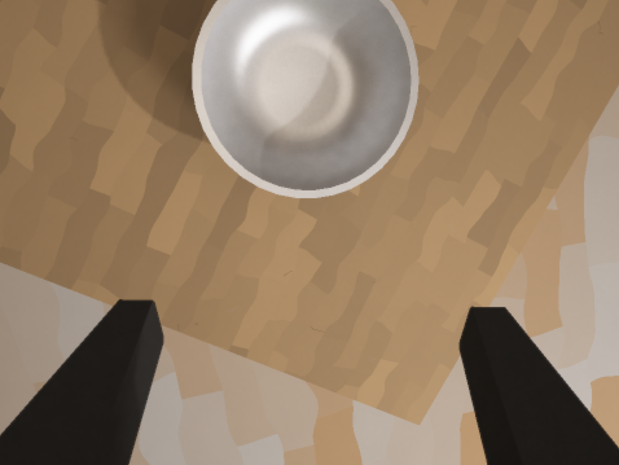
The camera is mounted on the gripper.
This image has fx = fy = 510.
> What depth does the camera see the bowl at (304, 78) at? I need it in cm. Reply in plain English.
The bowl at (304, 78) has a depth from the camera of 20.3 cm.
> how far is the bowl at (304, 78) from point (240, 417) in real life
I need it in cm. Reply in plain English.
The bowl at (304, 78) lies at a distance from point (240, 417) of about 15.3 cm.
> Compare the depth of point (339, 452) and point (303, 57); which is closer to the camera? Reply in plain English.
Measured from the camera, the closer of point (339, 452) and point (303, 57) is point (303, 57).
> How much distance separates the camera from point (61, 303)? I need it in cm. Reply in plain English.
Along the camera's viewing axis, point (61, 303) is 20.9 cm out.
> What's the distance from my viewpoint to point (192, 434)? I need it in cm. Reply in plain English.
In camera coordinates, point (192, 434) has a depth of 23.3 cm.
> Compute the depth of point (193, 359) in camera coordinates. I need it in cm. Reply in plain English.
Seen from the camera, point (193, 359) lies at a depth of 22.5 cm.
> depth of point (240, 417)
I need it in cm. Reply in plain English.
From the lens, point (240, 417) is about 23.6 cm away.
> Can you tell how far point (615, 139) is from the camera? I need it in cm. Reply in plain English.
In this image, the depth of point (615, 139) is roughly 24.1 cm.
